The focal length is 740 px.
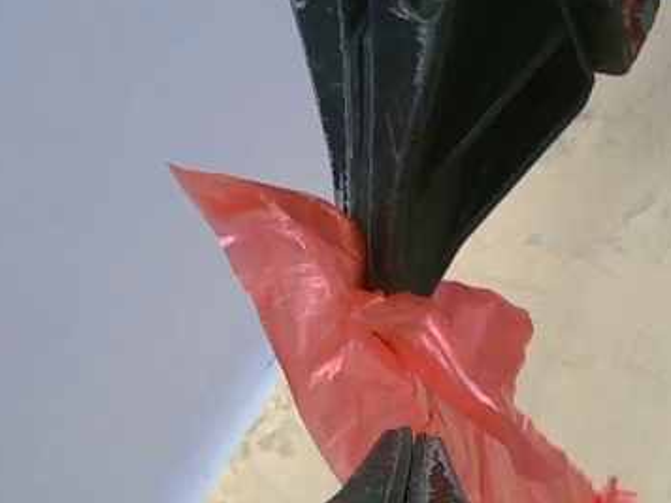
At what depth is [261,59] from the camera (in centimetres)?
67.9

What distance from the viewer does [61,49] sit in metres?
0.558

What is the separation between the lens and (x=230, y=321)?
68.6 centimetres

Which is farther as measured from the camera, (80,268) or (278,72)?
(278,72)

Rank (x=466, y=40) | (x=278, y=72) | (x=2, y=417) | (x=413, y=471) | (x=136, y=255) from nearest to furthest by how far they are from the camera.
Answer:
(x=413, y=471)
(x=466, y=40)
(x=2, y=417)
(x=136, y=255)
(x=278, y=72)

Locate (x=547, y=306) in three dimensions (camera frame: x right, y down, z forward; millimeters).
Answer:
(173, 44, 582)

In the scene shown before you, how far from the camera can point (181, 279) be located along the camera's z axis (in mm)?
645

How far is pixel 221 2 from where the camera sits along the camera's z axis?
64.4cm

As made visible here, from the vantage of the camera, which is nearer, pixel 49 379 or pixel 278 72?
pixel 49 379

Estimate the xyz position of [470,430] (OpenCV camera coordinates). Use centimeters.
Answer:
(3.1, 4.1, 16.4)

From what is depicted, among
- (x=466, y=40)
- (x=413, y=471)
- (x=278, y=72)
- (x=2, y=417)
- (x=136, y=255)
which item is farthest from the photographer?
(x=278, y=72)

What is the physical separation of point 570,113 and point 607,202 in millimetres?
476

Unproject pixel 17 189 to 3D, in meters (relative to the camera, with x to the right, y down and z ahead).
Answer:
(-0.214, -0.041, 0.548)

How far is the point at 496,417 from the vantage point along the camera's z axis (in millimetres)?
162

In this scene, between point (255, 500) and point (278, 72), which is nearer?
point (255, 500)

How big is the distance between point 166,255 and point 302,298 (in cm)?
49.1

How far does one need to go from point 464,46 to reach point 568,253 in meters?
0.481

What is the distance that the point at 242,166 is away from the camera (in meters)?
0.675

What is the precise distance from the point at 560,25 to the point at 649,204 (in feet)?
1.595

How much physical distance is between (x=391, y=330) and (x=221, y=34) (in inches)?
21.12

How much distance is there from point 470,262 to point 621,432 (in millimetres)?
222

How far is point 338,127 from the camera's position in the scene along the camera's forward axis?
0.160 m

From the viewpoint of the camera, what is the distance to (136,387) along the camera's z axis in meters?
0.625
